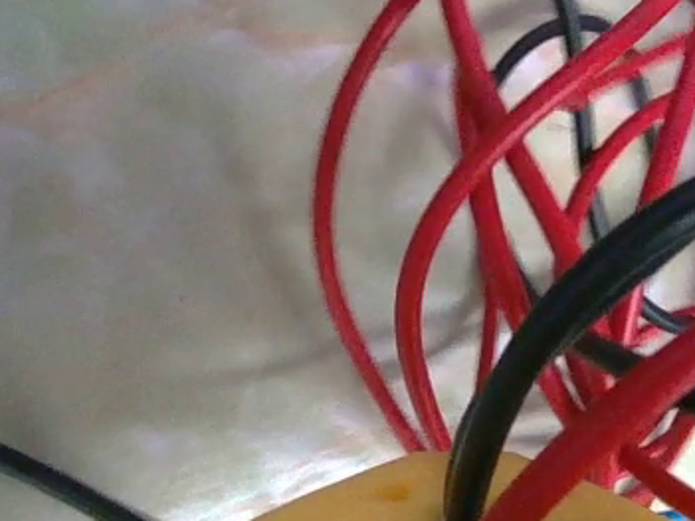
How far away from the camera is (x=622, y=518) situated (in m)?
0.072

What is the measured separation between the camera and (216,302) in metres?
0.124

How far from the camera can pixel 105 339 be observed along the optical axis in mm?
117

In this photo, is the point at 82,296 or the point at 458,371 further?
the point at 458,371

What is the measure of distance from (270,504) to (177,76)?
6.9 cm

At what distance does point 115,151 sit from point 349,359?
0.050 meters

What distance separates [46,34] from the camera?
0.111 meters

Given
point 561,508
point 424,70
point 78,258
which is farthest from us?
point 424,70

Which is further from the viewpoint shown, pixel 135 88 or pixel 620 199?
pixel 620 199

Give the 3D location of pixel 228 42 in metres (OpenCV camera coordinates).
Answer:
(-0.018, -0.034, 0.122)

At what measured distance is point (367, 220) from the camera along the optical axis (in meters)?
0.134

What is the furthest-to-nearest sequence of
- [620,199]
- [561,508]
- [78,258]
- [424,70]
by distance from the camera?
[620,199] > [424,70] > [78,258] > [561,508]

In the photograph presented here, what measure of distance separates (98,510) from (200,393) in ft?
0.068

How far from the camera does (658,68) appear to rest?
0.156 meters

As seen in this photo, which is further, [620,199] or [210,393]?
[620,199]

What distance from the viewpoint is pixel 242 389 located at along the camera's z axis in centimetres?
12.6

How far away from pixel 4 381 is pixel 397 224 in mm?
63

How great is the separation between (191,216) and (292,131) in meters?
0.021

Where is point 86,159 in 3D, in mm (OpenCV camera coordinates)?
(-37, -14, 115)

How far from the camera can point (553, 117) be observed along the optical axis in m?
0.149

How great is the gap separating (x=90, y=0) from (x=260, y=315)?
53 mm

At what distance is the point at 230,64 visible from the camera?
122 millimetres

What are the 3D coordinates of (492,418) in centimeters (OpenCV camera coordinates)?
(1.1, 1.2, 6.1)
